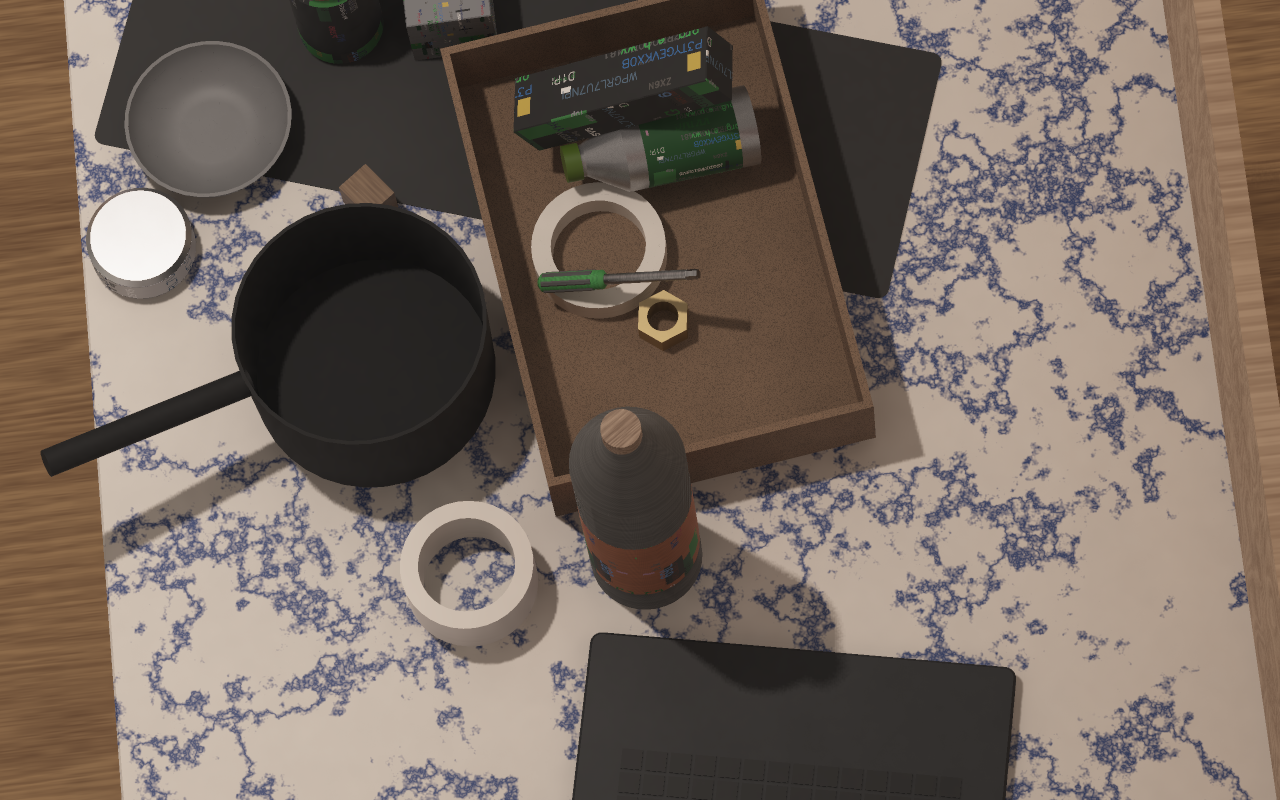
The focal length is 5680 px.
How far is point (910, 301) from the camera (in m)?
4.514
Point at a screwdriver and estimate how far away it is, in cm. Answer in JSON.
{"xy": [605, 279], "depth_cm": 446.9}
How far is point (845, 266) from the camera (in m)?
4.526
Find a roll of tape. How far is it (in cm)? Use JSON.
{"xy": [450, 530], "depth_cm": 444.6}
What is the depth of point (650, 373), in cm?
450.3
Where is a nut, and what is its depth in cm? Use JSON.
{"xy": [658, 305], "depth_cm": 450.7}
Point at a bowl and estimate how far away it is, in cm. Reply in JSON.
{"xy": [208, 119], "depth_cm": 459.7}
